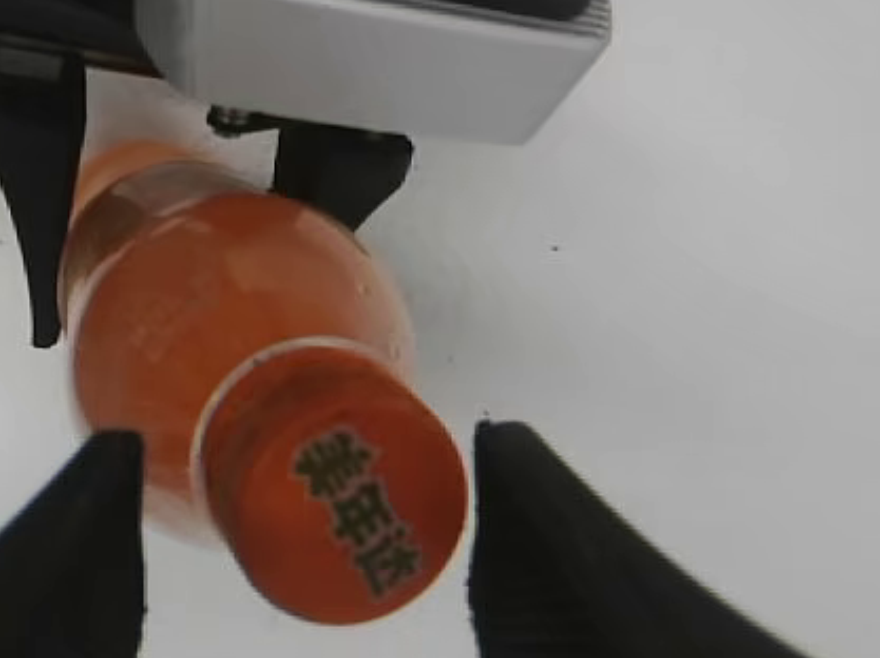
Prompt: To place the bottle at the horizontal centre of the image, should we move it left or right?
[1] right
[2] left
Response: 1

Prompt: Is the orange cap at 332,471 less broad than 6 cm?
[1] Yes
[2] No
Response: 1

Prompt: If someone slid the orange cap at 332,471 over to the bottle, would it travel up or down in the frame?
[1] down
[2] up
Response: 2

